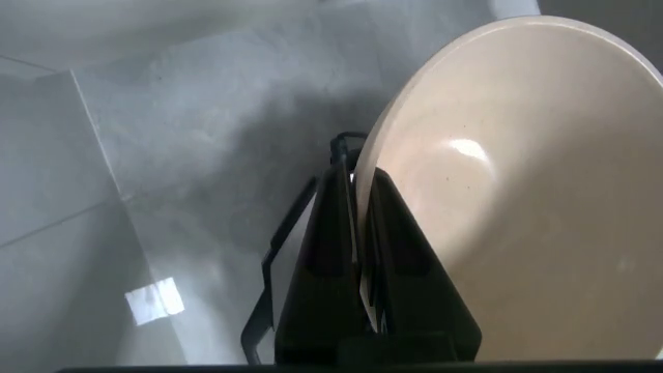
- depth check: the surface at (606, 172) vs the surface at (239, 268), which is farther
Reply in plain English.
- My answer is the surface at (239, 268).
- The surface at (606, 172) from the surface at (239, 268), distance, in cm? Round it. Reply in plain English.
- It's about 69 cm.
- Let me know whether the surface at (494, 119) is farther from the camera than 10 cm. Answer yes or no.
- yes
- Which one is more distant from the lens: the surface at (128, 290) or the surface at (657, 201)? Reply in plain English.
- My answer is the surface at (128, 290).
